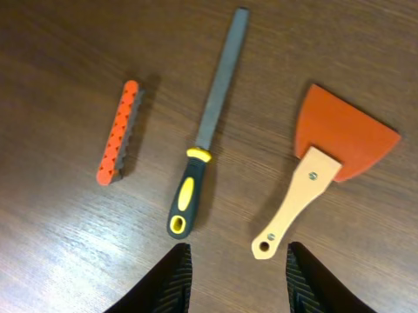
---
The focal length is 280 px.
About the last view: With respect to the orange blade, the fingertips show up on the left side of the frame.
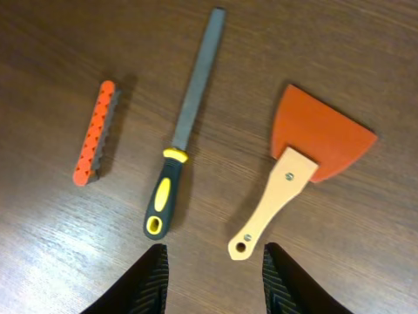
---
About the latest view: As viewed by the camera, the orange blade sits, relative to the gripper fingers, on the right.
